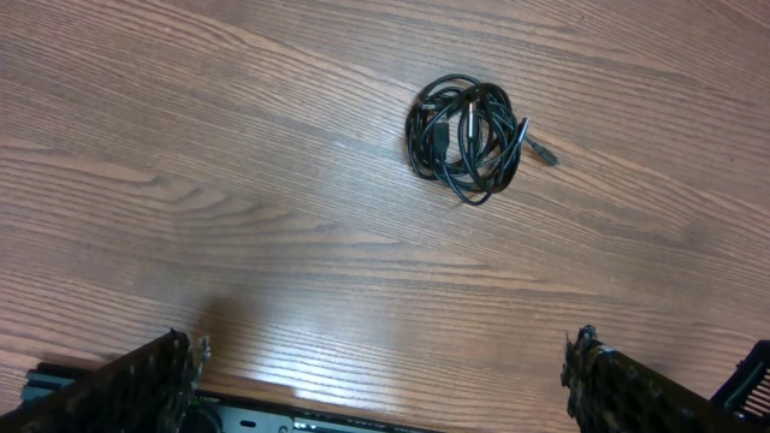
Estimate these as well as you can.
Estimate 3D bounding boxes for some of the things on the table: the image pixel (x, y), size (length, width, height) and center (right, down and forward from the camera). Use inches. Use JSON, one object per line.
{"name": "coiled black cable", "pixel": [490, 136], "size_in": [5.4, 4.8, 2.1], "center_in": [3.5, -3.1, 15.9]}

